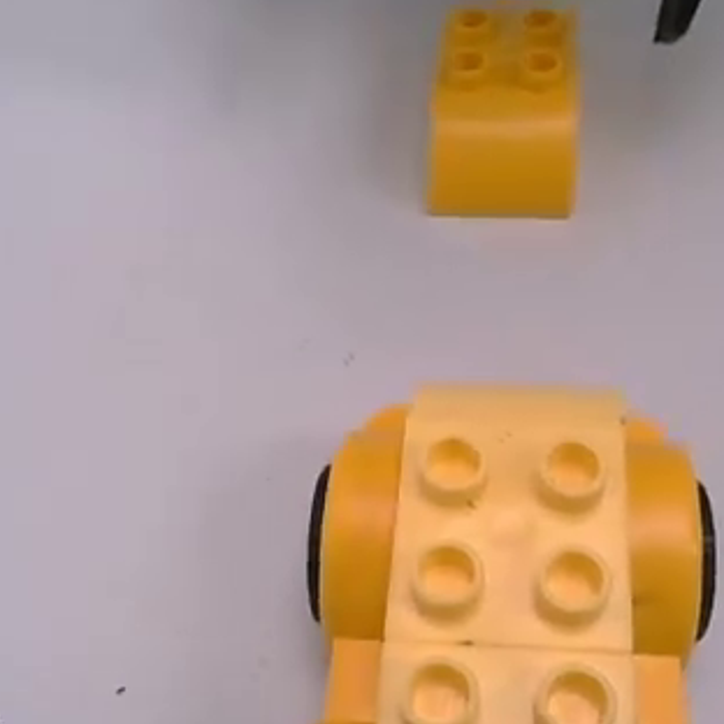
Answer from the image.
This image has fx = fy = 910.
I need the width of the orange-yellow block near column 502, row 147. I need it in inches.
1.2 inches.
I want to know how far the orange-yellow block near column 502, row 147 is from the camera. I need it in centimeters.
19.5 centimeters.
